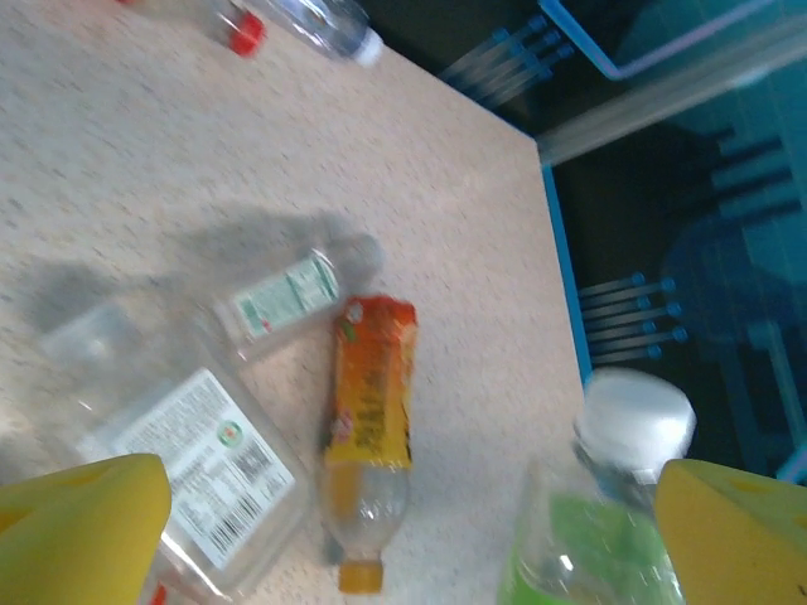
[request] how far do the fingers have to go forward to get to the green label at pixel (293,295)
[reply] Roughly 207 mm.
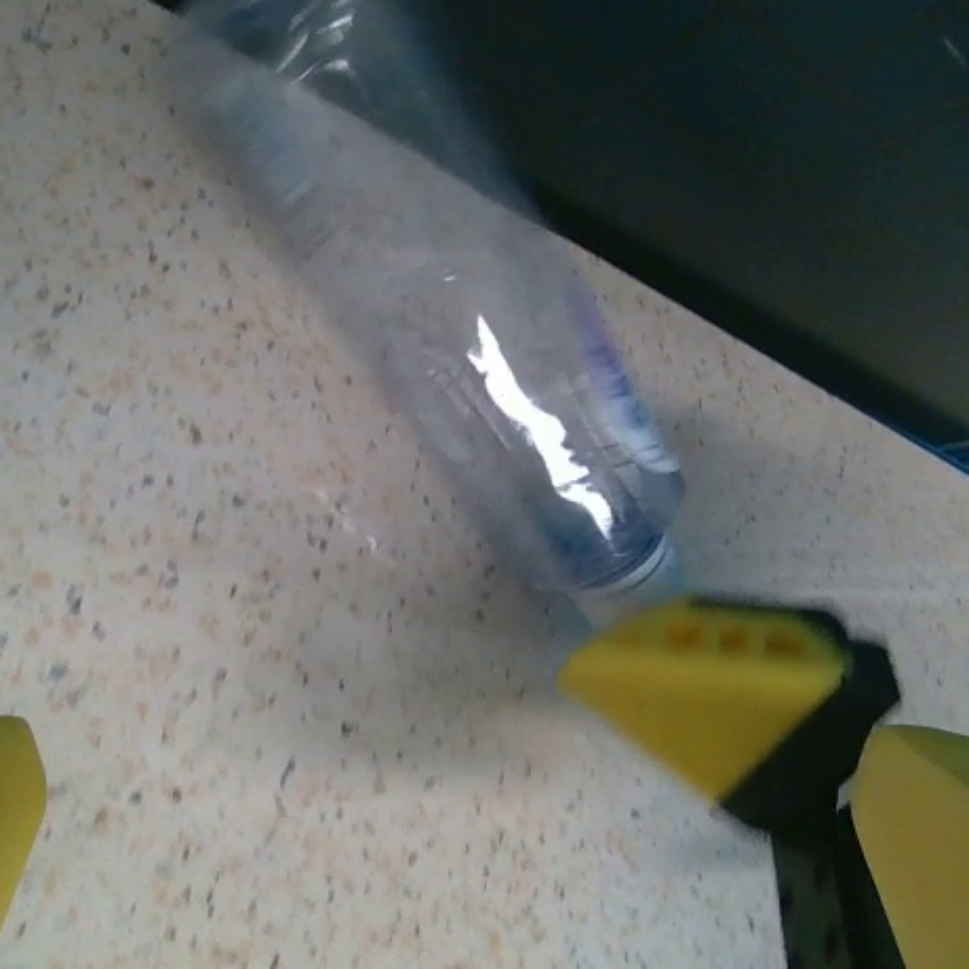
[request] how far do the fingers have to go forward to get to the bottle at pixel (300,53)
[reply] Roughly 174 mm.
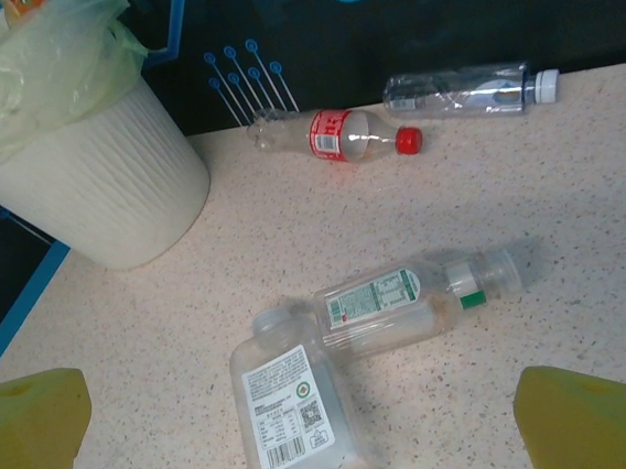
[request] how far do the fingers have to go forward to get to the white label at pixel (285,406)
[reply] Roughly 169 mm.
